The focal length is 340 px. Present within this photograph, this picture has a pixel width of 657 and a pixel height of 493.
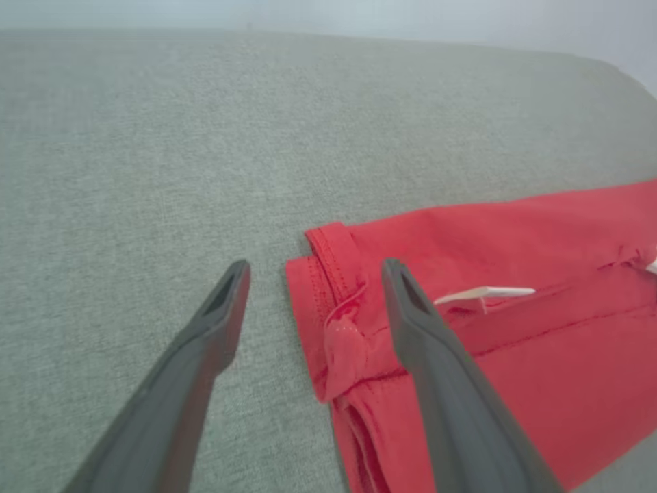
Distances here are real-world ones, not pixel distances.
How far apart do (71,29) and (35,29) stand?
0.100ft

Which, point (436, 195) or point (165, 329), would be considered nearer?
point (165, 329)

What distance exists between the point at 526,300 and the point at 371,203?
11.2 cm

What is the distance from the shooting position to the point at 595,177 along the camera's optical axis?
0.966 feet

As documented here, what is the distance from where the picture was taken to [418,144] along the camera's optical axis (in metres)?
0.25

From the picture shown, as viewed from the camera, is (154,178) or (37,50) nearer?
(154,178)

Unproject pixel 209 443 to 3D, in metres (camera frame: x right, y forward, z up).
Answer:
(-0.050, 0.131, -0.082)

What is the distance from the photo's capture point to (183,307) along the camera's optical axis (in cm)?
15.2

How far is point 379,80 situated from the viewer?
29.2 cm

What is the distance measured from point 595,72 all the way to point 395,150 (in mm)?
415

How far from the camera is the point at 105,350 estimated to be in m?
0.14

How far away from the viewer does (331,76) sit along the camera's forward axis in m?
0.28

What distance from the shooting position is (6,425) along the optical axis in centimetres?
11.5

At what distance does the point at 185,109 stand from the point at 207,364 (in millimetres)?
198

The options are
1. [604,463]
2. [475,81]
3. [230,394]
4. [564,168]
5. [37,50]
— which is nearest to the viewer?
[230,394]

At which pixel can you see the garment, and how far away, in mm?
[558, 329], 205 mm

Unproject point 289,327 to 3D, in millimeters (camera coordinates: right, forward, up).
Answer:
(-19, 160, -40)

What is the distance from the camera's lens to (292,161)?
212 millimetres
